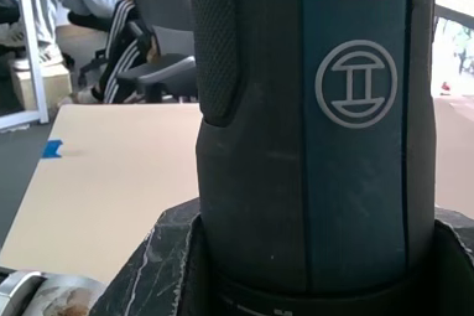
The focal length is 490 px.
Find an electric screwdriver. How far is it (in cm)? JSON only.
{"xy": [316, 146], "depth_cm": 6.5}
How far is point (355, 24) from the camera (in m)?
0.062
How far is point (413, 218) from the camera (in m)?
0.072
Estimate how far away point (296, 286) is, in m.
0.071
